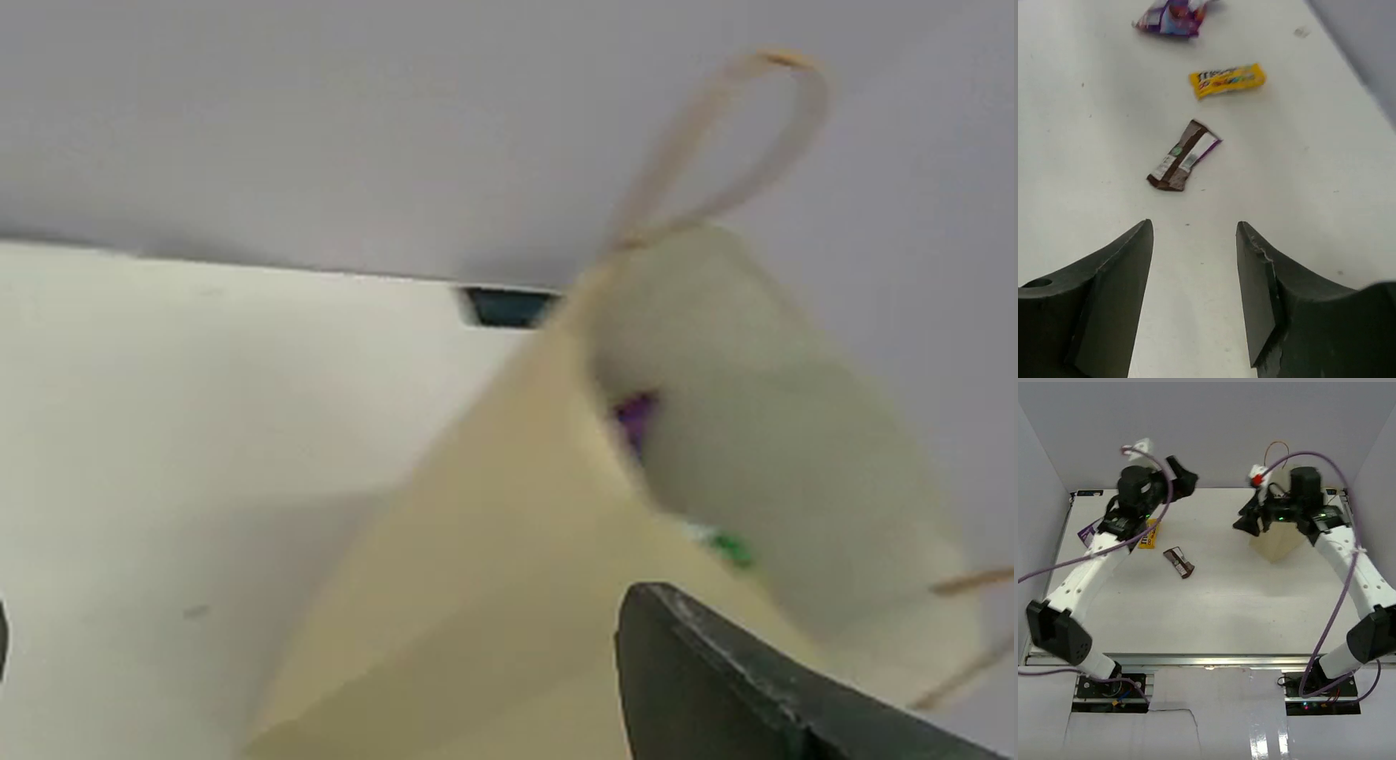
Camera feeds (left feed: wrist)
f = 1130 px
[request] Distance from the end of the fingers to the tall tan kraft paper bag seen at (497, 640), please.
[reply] 0.304 m
